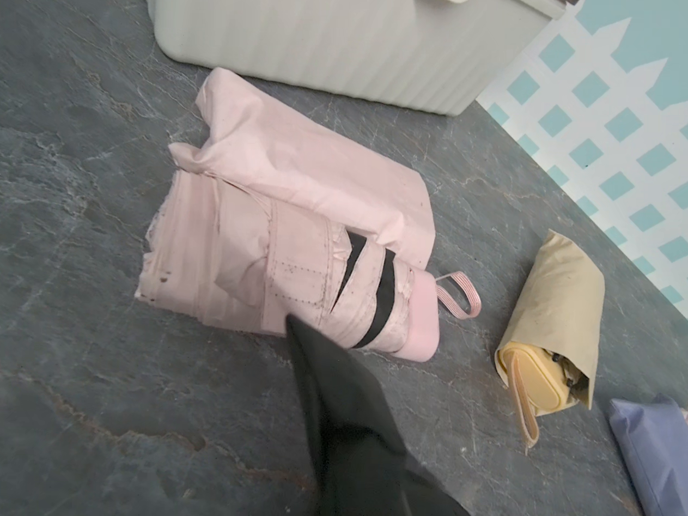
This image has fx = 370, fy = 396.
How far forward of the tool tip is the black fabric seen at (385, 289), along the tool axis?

About 0.099 m.

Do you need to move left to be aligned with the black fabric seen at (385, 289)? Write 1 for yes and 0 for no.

0

